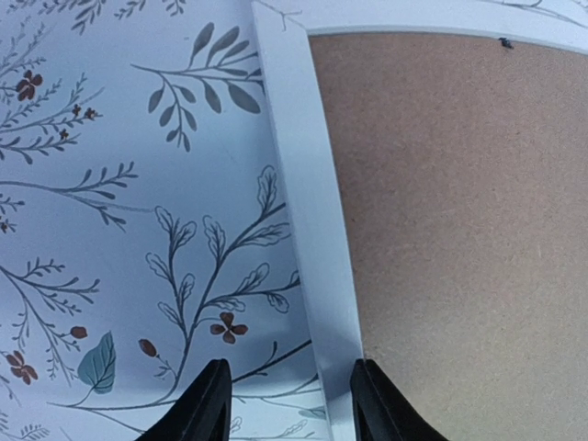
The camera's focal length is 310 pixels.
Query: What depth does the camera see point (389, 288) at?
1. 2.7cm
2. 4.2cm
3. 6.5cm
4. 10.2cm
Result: 4
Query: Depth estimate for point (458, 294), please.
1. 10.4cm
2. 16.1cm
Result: 1
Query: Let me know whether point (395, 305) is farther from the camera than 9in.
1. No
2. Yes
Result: 1
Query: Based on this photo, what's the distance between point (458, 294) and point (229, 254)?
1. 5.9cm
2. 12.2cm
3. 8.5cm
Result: 3
